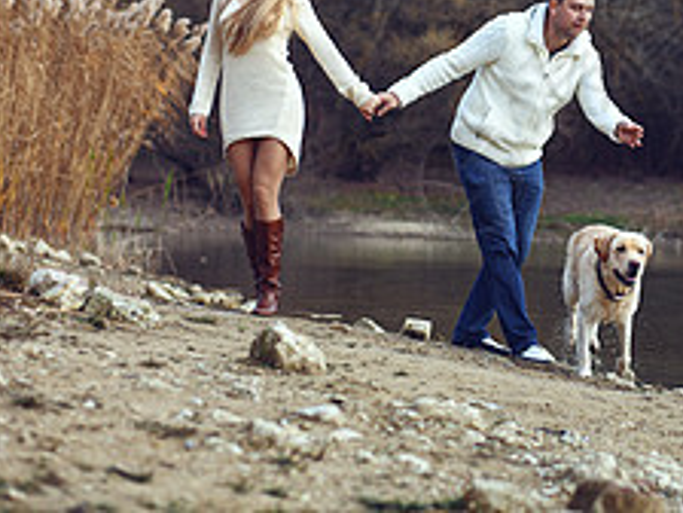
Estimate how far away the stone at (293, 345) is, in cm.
730.9
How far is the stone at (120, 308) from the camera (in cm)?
810.2
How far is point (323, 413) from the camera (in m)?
6.168
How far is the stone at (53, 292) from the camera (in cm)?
819.9
